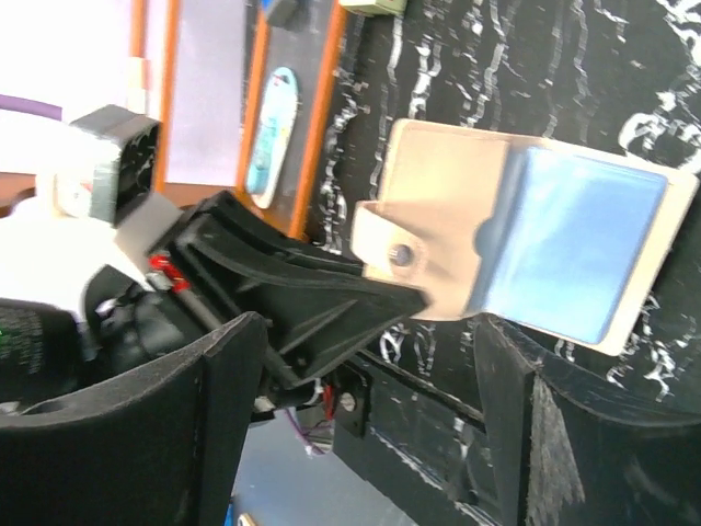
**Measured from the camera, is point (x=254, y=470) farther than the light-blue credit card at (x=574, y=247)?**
Yes

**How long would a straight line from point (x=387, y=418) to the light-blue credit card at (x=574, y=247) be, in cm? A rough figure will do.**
It comes to 28 cm.

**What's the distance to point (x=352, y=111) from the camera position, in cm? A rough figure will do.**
Somewhere near 47 cm.

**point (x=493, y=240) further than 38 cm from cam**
No

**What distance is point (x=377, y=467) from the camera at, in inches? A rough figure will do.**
Its depth is about 18 in.

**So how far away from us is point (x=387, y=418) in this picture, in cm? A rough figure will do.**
45 cm, roughly.

